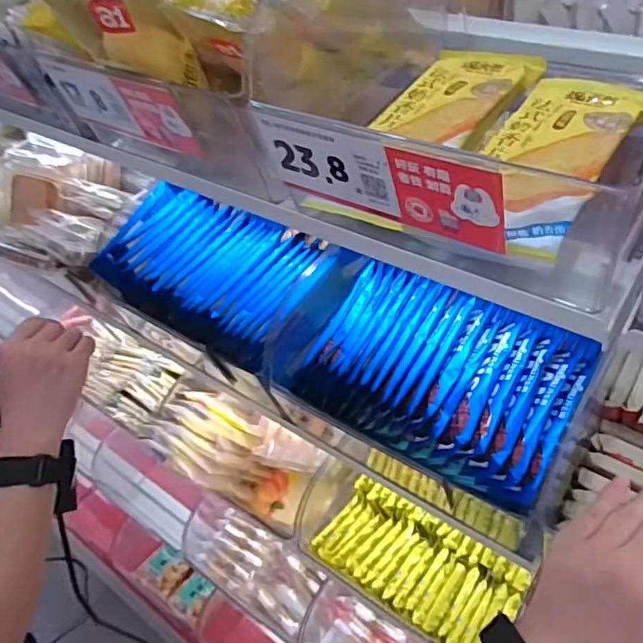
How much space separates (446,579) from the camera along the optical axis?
605mm

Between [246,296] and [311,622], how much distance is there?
1.783 feet

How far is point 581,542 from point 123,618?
1295mm

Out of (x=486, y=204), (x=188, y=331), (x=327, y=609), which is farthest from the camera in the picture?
(x=327, y=609)

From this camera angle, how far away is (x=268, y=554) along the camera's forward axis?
933 millimetres

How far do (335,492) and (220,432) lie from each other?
0.530ft

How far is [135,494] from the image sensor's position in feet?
3.84

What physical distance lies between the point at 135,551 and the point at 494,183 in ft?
3.88

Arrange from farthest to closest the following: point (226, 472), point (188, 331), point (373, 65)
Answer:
point (226, 472), point (188, 331), point (373, 65)

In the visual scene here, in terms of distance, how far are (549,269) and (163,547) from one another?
1145 mm

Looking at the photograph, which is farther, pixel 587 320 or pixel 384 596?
pixel 384 596

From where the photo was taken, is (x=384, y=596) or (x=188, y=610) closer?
(x=384, y=596)

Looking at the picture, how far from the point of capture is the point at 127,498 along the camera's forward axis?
1.16 meters

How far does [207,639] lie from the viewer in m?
1.08

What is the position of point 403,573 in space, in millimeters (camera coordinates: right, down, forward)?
(95, 279, 624)

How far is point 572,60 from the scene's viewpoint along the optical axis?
48.7cm

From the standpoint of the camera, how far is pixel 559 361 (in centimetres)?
41.3

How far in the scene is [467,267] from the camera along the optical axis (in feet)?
1.18

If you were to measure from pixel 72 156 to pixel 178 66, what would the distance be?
1.151 feet

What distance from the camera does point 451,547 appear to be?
625 mm

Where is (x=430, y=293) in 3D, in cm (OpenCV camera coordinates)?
(9.2, -2.4, 45.7)

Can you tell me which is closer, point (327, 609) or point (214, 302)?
point (214, 302)

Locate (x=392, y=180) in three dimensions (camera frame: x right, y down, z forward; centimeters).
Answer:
(4.2, -8.1, 31.4)
